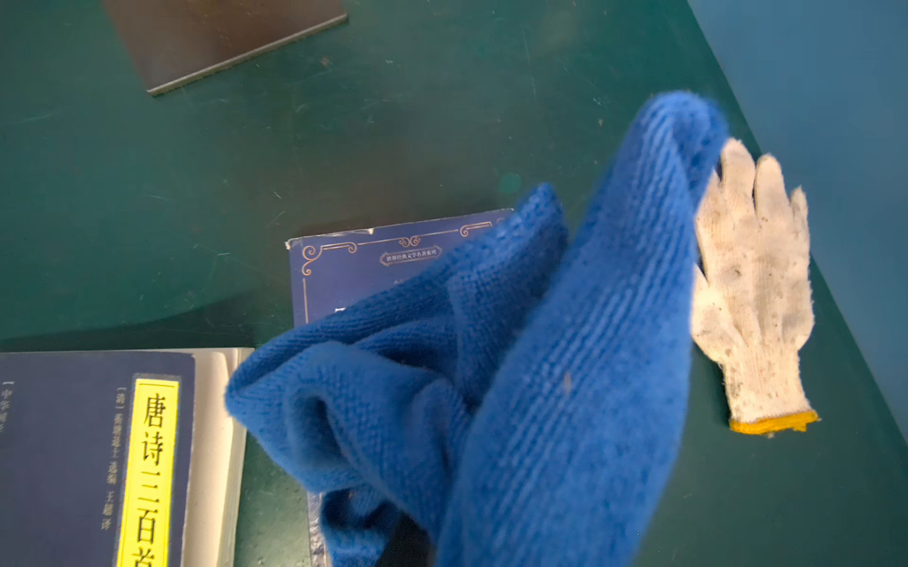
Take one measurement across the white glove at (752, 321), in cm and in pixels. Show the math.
Real span ≈ 22.0 cm
Edge pixels: (745, 147), (757, 434)
Span in the image = √((757 - 745)² + (434 - 147)²) = 287 px
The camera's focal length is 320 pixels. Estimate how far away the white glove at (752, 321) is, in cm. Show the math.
Distance = focal length × real span / span in the image = 320 × 22.0 / 287 = 24.5 cm
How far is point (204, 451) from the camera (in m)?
0.172
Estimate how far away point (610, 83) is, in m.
0.282
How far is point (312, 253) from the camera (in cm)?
21.2
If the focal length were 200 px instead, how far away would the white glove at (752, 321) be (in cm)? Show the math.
Distance = focal length × real span / span in the image = 200 × 22.0 / 287 = 15.3 cm
